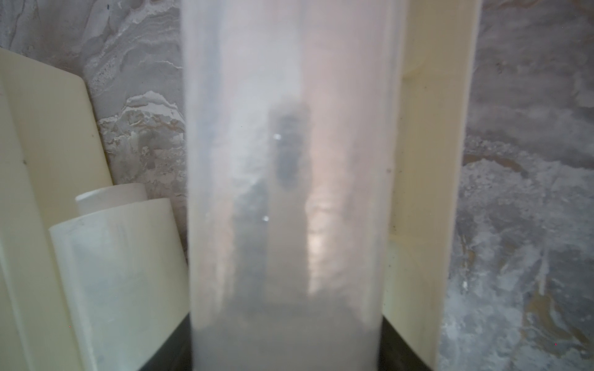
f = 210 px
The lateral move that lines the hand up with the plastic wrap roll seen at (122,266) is 9.7 centimetres left.
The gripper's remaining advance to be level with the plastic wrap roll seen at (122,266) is 2.6 centimetres.
